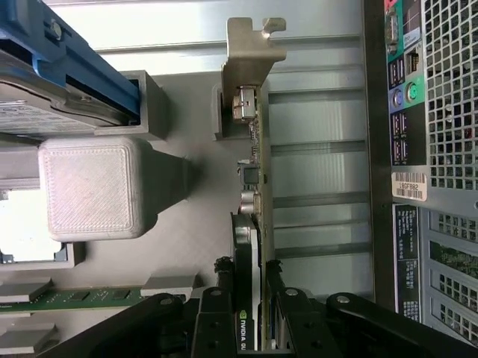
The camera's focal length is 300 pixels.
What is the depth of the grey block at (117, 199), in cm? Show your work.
Actual span: about 2.8 cm
Edge pixels: (114, 136), (119, 239)
Span in the image = sqrt((119 - 114)^2 + (239 - 136)^2) = 103 px
Distance from the camera = focal length * actual span / span in the image = 300 * 2.8 / 103 = 8.2 cm
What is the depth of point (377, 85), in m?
0.204
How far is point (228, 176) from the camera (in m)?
0.221
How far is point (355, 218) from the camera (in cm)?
22.7
